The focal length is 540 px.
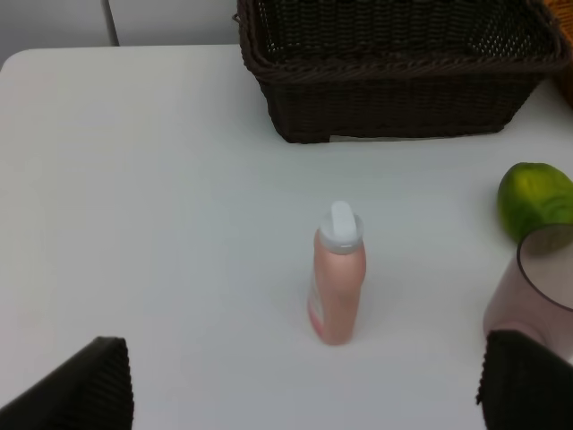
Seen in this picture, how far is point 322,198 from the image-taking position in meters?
0.49

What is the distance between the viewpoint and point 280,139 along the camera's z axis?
0.54m

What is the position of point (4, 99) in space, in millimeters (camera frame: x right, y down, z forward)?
(-297, -123, 567)

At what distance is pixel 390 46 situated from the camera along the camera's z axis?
2.025 feet

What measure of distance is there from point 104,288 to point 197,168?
0.14 m

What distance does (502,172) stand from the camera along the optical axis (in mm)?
522

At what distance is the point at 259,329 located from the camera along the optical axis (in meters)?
0.41

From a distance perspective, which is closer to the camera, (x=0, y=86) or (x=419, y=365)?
(x=419, y=365)

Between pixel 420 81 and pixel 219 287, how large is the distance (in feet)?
0.80

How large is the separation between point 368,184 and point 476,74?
5.17 inches

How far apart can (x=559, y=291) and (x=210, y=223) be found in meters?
0.28

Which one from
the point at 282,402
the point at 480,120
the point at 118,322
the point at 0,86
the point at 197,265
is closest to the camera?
the point at 282,402

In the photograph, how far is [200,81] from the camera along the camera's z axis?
0.60m

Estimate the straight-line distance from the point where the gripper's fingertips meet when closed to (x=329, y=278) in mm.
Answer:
222

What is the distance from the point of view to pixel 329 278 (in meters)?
0.35

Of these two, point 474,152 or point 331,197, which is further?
point 474,152

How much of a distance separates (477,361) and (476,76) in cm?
23.6

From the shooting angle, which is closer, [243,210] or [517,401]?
[517,401]

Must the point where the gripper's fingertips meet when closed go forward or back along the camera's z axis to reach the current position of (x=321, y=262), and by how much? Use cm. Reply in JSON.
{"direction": "forward", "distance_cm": 22.2}

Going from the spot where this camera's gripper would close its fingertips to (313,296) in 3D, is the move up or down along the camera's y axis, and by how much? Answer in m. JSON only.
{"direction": "down", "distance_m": 0.025}

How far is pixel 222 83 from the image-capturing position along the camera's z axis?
1.955 ft

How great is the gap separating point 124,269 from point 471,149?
13.67 inches

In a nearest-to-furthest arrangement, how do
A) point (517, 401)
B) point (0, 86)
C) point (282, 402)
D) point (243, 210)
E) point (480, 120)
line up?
point (517, 401) → point (282, 402) → point (243, 210) → point (480, 120) → point (0, 86)

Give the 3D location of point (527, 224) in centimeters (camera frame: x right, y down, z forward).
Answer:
(19.0, 0.5, 43.9)

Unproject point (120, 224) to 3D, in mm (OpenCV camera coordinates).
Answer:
(-147, 5, 469)

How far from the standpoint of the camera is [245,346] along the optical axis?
401 mm

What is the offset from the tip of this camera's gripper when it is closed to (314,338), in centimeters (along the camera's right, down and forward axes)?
(1.4, 5.9, 28.3)
